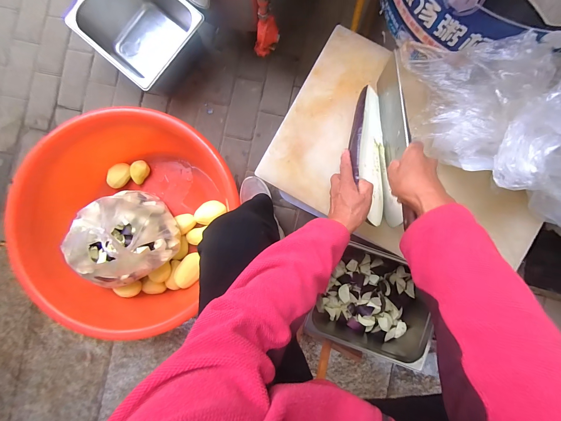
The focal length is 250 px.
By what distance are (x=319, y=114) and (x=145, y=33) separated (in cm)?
77.9

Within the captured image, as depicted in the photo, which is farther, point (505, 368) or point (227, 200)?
point (227, 200)

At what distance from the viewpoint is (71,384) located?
79.9cm

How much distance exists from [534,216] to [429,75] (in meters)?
0.346

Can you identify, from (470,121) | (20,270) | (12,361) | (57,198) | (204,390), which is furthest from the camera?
(12,361)

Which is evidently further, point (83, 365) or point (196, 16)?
point (83, 365)

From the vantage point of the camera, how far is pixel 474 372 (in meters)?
0.224

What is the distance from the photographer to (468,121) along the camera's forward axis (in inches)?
16.46

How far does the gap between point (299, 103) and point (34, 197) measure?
2.281 ft

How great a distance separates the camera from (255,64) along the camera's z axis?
0.832m

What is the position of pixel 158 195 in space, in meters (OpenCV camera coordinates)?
(-0.408, -0.050, 0.845)

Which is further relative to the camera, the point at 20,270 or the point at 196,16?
the point at 196,16

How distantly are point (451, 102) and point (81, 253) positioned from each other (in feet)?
2.736

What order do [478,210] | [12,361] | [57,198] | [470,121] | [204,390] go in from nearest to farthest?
[204,390] < [470,121] < [478,210] < [57,198] < [12,361]

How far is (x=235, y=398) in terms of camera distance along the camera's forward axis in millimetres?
212

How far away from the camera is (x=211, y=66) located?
83.7 cm

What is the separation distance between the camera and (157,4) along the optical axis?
33.45 inches

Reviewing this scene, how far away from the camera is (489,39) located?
0.404 m

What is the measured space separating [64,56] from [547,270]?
1700 millimetres

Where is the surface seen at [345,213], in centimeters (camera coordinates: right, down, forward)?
(10.7, 0.4, 41.4)

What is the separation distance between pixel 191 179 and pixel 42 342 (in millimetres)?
704

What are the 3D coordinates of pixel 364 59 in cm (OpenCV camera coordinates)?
(17.2, -30.9, 51.6)

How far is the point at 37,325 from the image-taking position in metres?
0.821
